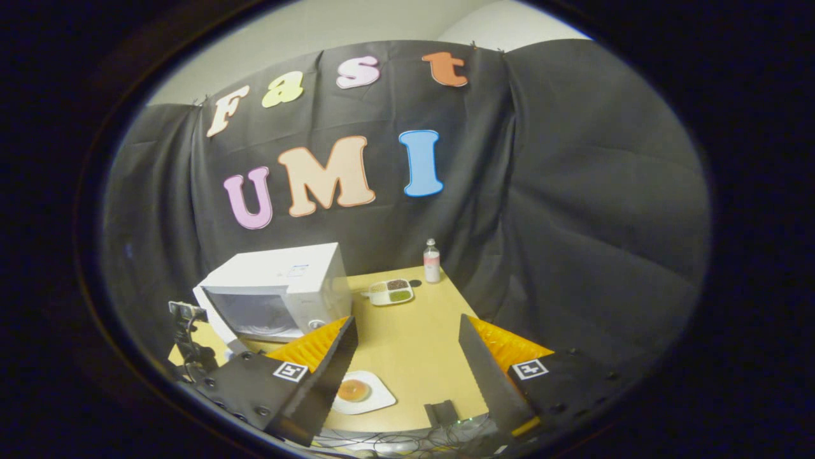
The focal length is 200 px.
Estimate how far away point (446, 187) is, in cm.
82.5
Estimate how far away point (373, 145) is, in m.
0.729
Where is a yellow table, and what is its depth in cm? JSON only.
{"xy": [414, 357], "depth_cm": 42.4}
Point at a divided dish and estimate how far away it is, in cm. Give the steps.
Pixel: (391, 292)
Opposite edges: (365, 295), (412, 290)
Apparent size = sqrt((412 - 365)^2 + (295 - 290)^2) = 47 px
Physical size: about 17.6 cm
Depth = focal length * physical size / apparent size = 200 * 17.6 / 47 = 74.9 cm
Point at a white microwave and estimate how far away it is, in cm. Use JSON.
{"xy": [280, 280], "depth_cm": 40.3}
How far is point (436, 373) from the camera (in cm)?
36.3
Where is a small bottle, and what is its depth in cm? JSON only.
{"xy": [432, 261], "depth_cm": 74.4}
